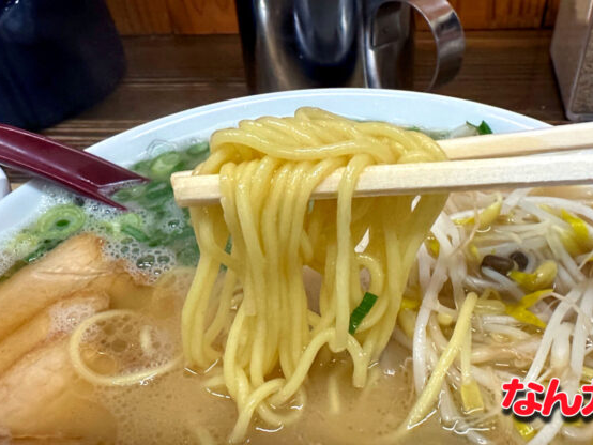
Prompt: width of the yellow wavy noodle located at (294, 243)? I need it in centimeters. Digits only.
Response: 5.2

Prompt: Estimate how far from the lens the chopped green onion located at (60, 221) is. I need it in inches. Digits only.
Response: 7.9

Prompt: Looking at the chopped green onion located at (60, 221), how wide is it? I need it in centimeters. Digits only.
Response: 0.9

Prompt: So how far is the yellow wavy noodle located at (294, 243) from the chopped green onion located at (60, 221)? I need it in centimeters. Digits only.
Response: 8.6

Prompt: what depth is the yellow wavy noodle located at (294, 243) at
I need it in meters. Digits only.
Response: 0.151

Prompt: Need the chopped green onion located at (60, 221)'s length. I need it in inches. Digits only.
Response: 0.6

